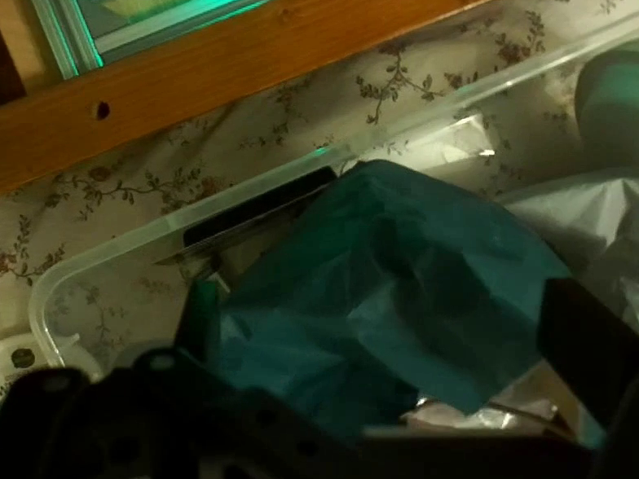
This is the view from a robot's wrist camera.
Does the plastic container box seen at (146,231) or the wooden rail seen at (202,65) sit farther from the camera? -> wooden rail
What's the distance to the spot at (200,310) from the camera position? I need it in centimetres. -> 14.0
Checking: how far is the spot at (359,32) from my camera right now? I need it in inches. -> 19.0
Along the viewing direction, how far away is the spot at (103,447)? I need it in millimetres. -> 110
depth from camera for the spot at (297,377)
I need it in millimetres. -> 293
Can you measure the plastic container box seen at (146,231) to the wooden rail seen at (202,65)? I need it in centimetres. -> 18.5
